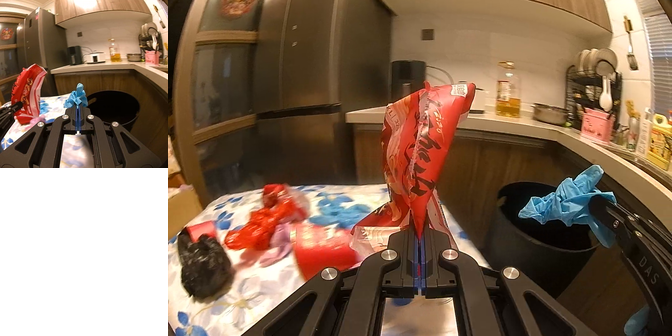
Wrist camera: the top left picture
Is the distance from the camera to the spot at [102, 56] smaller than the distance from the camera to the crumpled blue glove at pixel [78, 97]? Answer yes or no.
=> no
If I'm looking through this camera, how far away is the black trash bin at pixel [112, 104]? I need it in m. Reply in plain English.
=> Along the camera's viewing axis, the black trash bin at pixel [112, 104] is 0.369 m out.
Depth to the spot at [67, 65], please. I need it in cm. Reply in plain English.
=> Along the camera's viewing axis, the spot at [67, 65] is 133.1 cm out.
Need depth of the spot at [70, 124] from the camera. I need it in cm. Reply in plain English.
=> In camera coordinates, the spot at [70, 124] has a depth of 7.7 cm.
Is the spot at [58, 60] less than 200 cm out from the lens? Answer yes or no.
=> yes
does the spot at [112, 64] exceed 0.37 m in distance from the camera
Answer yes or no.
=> yes
